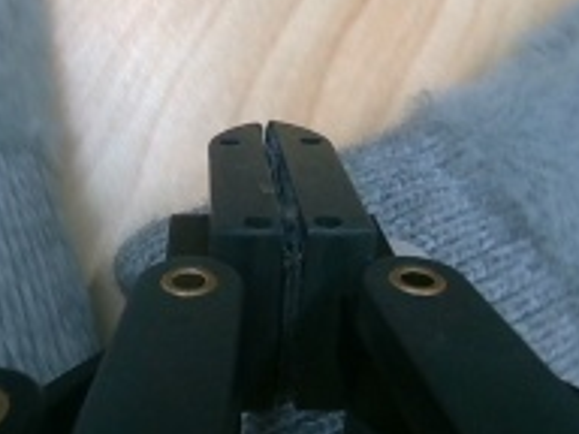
(1) Distance from camera to point x=254, y=176: does it exceed 2 inches? Return a boolean.
Solution: True
(2) Distance from camera to point x=254, y=345: does it exceed 2 inches? Return a boolean.
Solution: True
(3) Distance from camera to point x=351, y=200: does it exceed 1.8 inches? Return a boolean.
Solution: True
(4) Distance from camera to point x=170, y=429: does it exceed 3.3 inches? Return a boolean.
Solution: False
